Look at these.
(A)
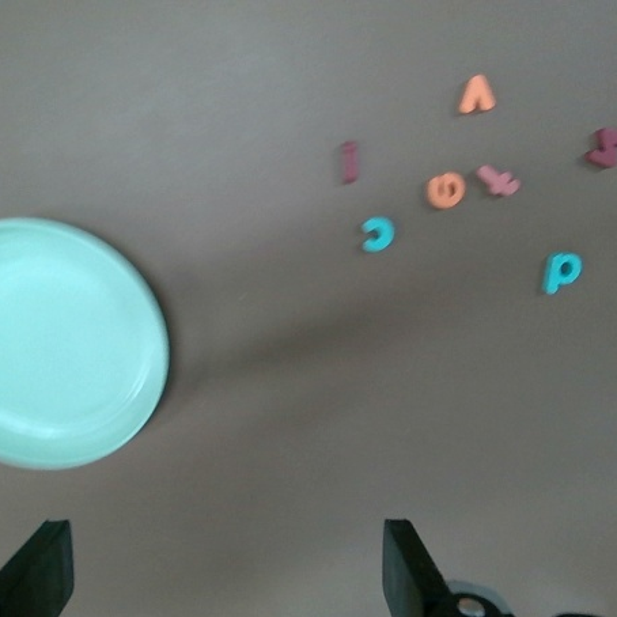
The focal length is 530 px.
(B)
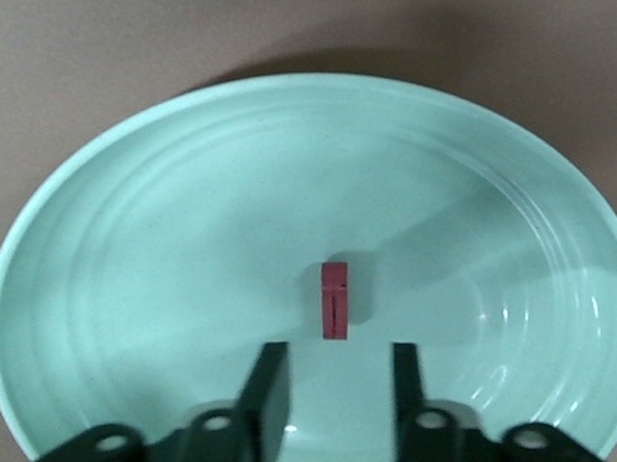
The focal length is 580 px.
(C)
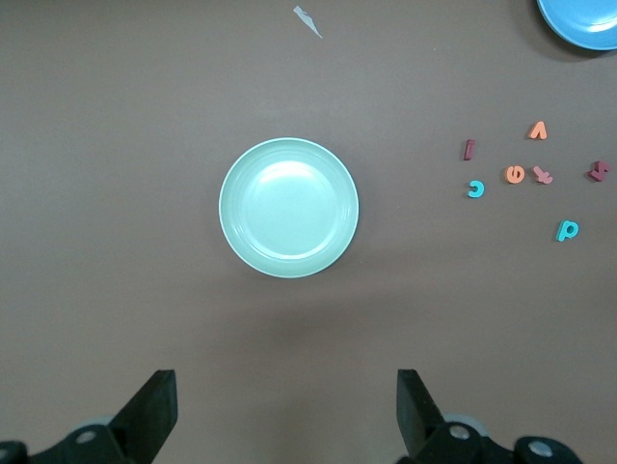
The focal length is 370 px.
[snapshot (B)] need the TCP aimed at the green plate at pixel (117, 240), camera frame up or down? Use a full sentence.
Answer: From the wrist cam's viewpoint, getting the tool on the green plate at pixel (117, 240) means going up.
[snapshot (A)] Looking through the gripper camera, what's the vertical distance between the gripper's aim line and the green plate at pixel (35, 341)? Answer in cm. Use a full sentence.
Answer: In the end effector frame, the vertical misalignment between the approach axis and the green plate at pixel (35, 341) is 3.2 cm up.
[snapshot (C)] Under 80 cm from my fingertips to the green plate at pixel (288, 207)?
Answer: Yes.
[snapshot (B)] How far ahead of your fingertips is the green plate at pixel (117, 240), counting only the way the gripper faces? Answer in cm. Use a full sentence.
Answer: In the gripper's forward direction, the gap from the tips to the green plate at pixel (117, 240) measures 1.0 cm.
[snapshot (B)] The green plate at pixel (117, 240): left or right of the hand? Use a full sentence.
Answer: For alignment with the green plate at pixel (117, 240), the direction of travel is left.
